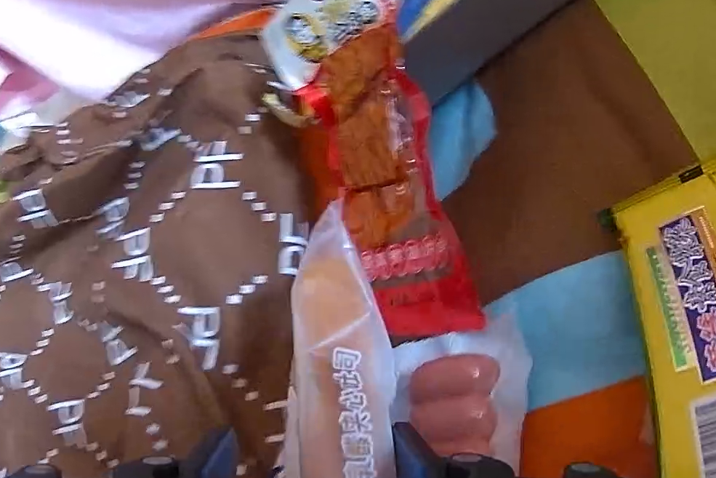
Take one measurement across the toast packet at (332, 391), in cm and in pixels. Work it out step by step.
Physical size: about 2.7 cm
Edge pixels: (291, 392), (395, 391)
Size in the image = sqrt((395 - 291)^2 + (392 - 391)^2) = 104 px
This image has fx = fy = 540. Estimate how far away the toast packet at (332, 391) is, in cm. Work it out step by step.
Distance from the camera = focal length * physical size / size in the image = 540 * 2.7 / 104 = 14.0 cm
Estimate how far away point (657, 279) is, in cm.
12.7
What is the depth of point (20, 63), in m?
0.54
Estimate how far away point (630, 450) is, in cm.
13.7
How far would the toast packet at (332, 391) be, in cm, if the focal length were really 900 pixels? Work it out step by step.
Distance from the camera = focal length * physical size / size in the image = 900 * 2.7 / 104 = 23.4 cm
